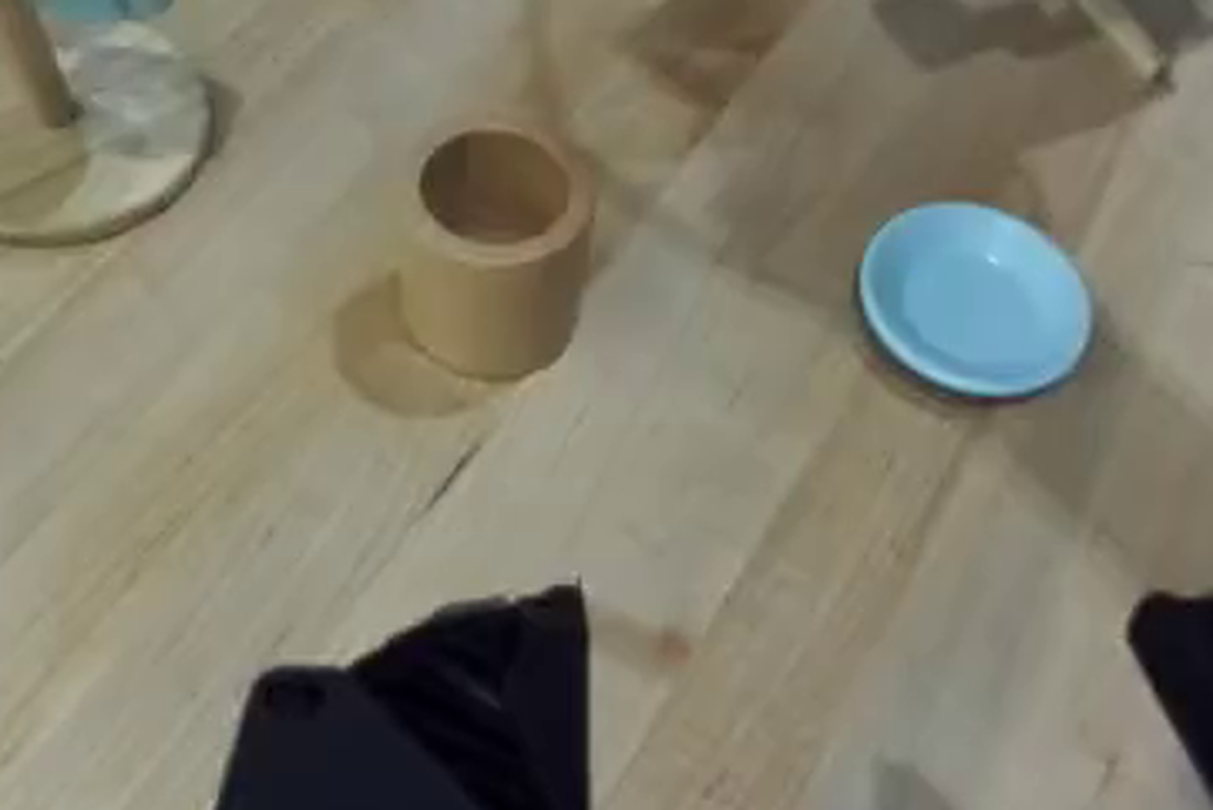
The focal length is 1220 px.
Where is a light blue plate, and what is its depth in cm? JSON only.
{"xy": [979, 314], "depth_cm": 41.7}
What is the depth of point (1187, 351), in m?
0.423
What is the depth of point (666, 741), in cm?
34.3
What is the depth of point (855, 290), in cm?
42.2
